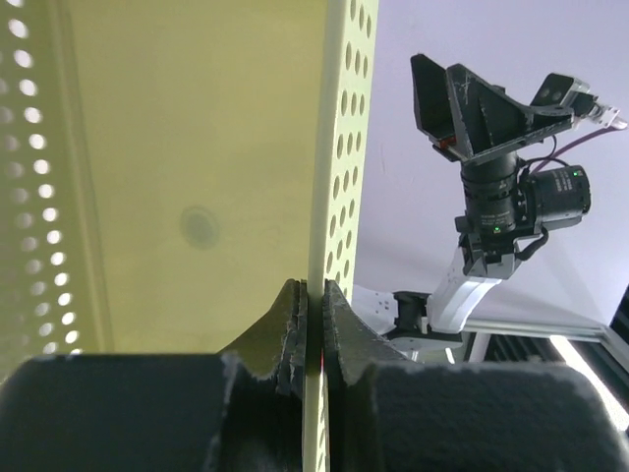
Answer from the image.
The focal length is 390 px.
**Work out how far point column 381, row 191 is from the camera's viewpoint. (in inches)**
It's about 34.4 in away.

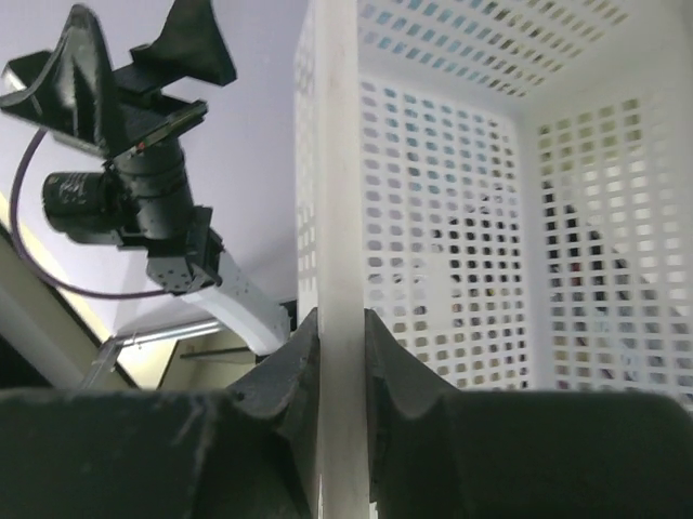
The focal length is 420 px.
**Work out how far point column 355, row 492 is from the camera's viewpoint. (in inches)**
It's about 4.1 in away.

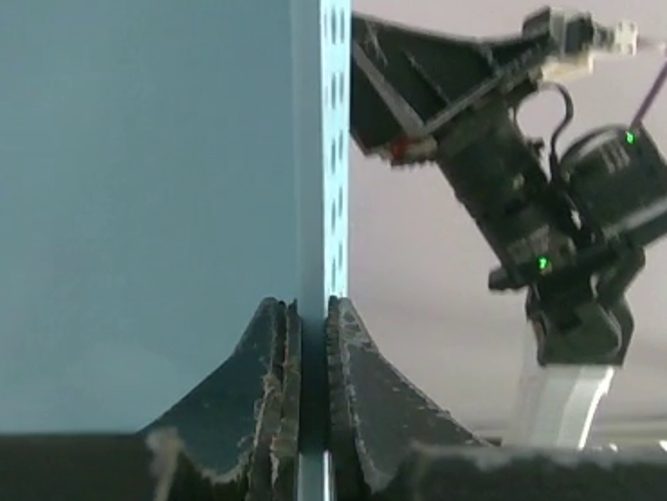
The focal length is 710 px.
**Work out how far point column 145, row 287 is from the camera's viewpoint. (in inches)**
It's about 9.4 in away.

